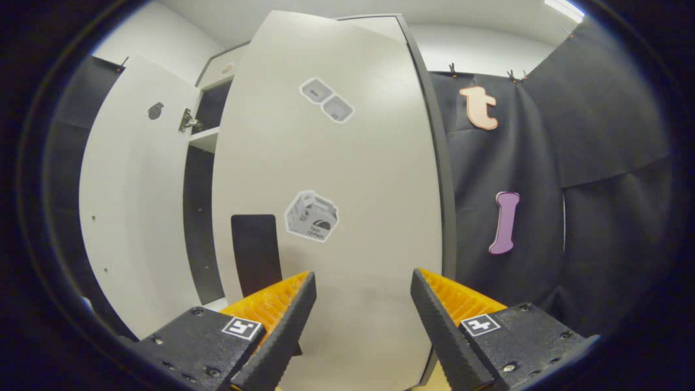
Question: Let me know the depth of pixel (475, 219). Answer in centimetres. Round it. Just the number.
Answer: 76

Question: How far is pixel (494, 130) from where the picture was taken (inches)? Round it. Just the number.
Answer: 31

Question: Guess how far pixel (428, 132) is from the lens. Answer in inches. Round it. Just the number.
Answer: 11

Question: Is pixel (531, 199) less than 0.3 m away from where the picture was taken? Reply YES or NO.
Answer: NO

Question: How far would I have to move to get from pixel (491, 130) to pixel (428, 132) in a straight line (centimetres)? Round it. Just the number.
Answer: 80

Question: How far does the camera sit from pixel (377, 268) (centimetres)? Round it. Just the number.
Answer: 24

